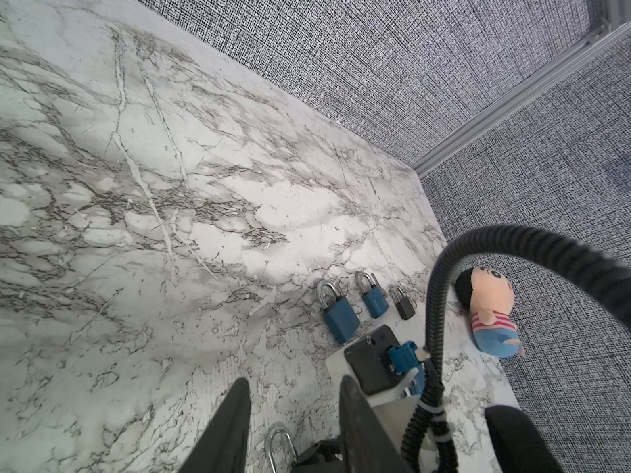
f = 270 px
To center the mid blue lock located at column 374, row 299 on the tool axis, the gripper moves 121 mm to the right and 163 mm down.
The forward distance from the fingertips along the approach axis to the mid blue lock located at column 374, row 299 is 250 mm.
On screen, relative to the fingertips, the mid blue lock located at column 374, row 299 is higher.
